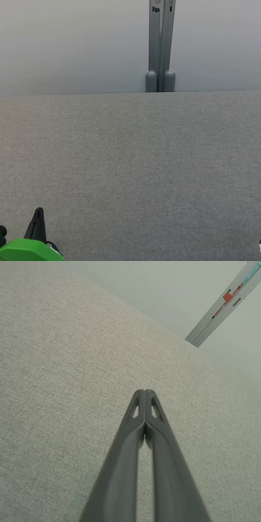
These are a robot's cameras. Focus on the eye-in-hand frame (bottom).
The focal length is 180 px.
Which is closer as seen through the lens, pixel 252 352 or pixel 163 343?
pixel 163 343

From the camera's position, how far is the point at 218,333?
71.5 cm

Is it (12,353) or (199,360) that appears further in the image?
(199,360)

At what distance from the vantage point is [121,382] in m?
0.24

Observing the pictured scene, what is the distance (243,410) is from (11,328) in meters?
0.42

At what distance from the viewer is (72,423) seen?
0.18m

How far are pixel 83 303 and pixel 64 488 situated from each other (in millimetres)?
297

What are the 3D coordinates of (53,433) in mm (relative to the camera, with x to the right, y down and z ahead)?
(-73, 39, 173)

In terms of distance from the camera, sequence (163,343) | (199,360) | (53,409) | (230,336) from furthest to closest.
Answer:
1. (230,336)
2. (199,360)
3. (163,343)
4. (53,409)

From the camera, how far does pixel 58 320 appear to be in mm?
262

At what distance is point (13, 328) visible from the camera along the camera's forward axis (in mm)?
218

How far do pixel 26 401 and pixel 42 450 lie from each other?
0.05 metres

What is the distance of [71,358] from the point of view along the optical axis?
229mm

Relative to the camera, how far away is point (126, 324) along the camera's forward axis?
34.5 cm

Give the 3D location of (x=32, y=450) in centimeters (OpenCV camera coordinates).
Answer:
(-8.6, 5.1, 15.9)

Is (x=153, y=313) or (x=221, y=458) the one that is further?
(x=153, y=313)

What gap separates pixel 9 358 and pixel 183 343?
14.33 inches

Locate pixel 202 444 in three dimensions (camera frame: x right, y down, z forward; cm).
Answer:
(10.2, 7.4, 24.3)

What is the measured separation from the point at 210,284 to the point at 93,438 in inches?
27.37

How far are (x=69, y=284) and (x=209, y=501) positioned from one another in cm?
43.3

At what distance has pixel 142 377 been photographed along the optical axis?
0.27m

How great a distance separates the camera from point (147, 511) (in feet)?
0.56

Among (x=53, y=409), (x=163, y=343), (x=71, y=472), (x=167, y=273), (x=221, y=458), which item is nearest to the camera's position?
(x=71, y=472)
